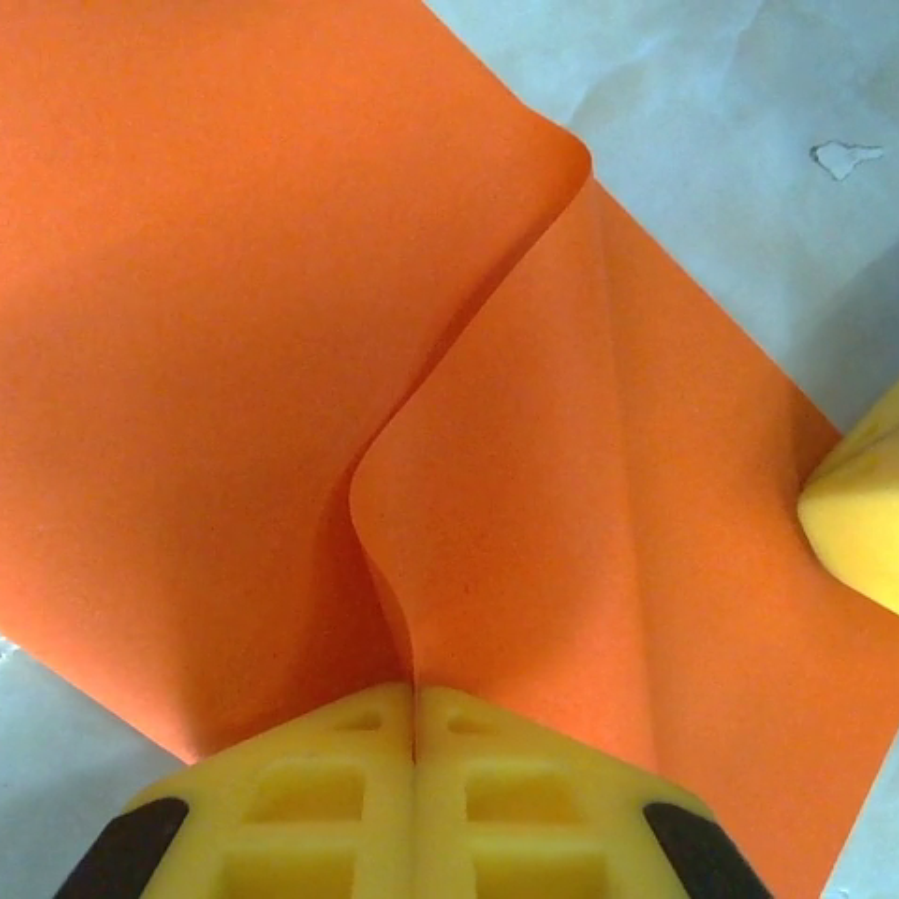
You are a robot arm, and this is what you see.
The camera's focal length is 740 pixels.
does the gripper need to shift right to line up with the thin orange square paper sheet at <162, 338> no
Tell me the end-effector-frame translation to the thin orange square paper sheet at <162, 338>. left 1.2 in, then up 1.8 in, then forward 0.7 in
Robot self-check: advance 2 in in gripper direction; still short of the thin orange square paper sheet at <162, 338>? no
